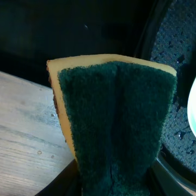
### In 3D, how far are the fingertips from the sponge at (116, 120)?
3.8 centimeters

